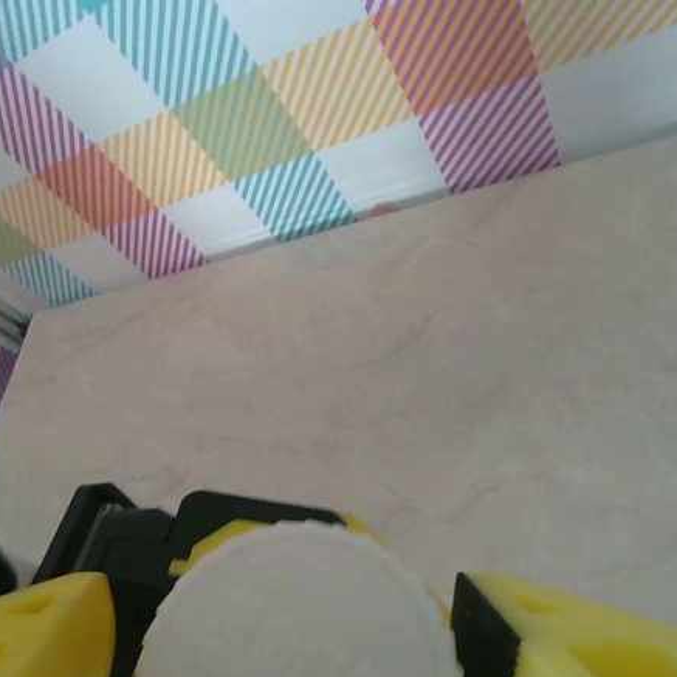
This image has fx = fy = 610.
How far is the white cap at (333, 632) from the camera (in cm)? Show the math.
Actual size ≈ 3.9 cm
Edge pixels: (147, 632), (450, 632)
Size in the image = 450 - 147 = 303 px
Distance = focal length * actual size / size in the image = 610 * 3.9 / 303 = 7.9 cm
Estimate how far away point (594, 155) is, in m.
0.463
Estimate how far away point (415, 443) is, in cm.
42.5
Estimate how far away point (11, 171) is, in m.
0.584
